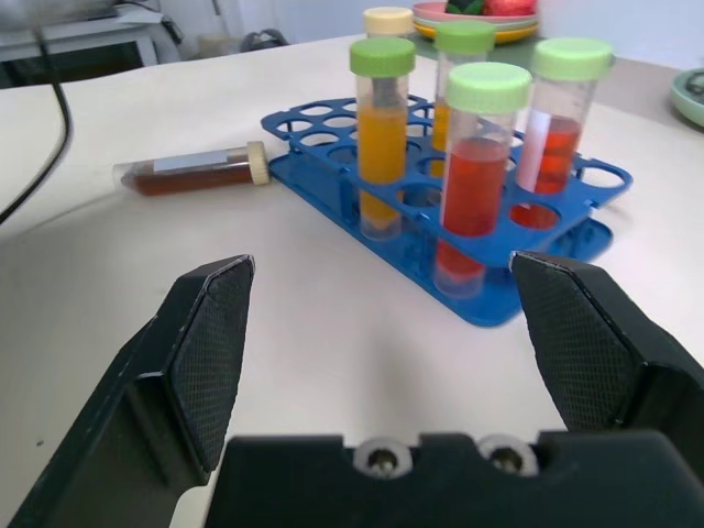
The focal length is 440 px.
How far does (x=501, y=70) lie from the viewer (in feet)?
0.569

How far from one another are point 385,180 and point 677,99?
32.5cm

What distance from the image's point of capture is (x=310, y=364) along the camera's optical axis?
0.202 metres

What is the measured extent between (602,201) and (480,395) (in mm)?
128

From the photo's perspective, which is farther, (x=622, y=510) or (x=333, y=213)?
(x=333, y=213)

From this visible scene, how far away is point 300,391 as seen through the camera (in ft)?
0.625

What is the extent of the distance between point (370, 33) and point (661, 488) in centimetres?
29.6

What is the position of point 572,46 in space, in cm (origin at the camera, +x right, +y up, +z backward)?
(10.5, 10.1, -20.0)

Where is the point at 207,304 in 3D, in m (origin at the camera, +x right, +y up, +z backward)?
(-0.024, -0.007, -0.075)

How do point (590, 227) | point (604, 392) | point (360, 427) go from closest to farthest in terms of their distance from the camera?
point (604, 392)
point (360, 427)
point (590, 227)

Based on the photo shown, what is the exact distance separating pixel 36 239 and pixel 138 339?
0.291 meters

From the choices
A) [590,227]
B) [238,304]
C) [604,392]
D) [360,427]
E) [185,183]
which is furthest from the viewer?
[185,183]

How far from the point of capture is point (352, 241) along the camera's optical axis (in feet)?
0.916

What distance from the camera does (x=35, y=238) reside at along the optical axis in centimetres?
29.5

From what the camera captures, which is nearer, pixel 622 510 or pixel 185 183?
pixel 622 510

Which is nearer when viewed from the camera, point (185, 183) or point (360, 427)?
point (360, 427)

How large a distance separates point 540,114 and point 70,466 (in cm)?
23.2

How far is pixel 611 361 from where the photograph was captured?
0.066m

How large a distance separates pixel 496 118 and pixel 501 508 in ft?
0.516

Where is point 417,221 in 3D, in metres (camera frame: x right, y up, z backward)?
(0.036, 0.021, -0.223)

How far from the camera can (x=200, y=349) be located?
7.0 cm

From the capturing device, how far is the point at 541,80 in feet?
0.671

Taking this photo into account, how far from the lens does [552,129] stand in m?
0.217
